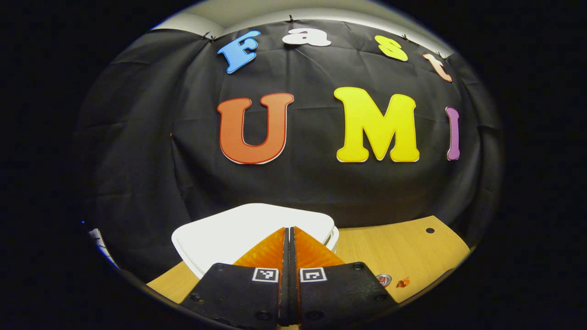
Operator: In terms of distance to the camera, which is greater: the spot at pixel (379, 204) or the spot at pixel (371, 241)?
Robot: the spot at pixel (379, 204)
